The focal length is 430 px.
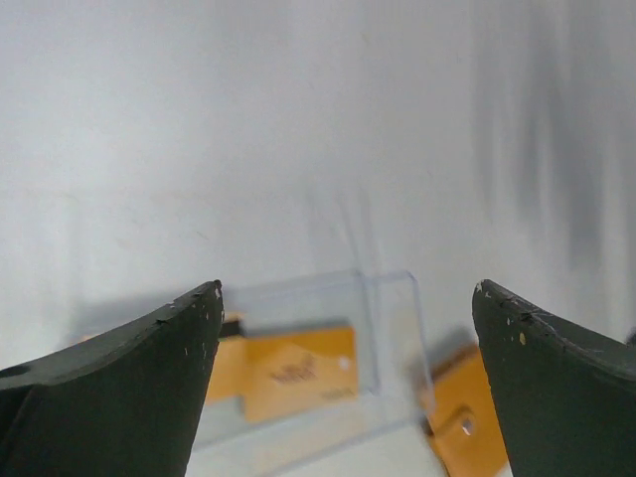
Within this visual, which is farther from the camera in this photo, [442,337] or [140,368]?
[442,337]

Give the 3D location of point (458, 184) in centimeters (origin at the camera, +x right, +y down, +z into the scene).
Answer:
(13.0, -5.0, 38.5)

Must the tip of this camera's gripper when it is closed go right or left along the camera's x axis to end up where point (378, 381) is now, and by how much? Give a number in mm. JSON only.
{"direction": "right", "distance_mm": 37}

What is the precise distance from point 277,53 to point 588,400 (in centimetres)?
30.8

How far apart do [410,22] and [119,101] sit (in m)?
0.257

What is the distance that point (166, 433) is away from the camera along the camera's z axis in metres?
0.108

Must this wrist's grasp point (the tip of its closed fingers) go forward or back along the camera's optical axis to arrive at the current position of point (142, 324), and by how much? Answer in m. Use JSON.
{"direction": "back", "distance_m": 0.042}

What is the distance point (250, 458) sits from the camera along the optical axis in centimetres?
28.3

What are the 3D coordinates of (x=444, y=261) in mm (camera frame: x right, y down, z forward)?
(112, 21, 369)

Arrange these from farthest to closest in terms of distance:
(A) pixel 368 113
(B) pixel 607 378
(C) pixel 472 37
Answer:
(C) pixel 472 37
(A) pixel 368 113
(B) pixel 607 378

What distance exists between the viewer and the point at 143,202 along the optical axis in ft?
0.892

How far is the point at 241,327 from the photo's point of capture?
286 millimetres

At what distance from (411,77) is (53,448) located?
0.373 meters

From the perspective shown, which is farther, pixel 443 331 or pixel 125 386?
pixel 443 331

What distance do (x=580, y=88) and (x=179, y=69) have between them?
1.488ft

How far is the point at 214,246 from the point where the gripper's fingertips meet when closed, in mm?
159

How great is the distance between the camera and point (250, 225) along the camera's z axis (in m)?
0.299

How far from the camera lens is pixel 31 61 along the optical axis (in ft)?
0.832

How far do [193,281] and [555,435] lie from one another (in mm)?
233

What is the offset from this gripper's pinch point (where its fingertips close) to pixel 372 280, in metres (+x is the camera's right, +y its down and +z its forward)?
(0.033, 0.014, 0.187)

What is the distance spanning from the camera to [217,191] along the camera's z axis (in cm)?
29.2

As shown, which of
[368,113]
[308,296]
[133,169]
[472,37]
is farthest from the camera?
[472,37]

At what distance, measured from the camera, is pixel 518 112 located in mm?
431

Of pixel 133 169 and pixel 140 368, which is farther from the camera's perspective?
pixel 133 169

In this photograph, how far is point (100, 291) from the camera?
0.845ft

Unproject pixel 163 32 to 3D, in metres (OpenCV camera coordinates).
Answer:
(-0.100, -0.135, 0.286)

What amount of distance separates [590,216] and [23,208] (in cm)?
52.7
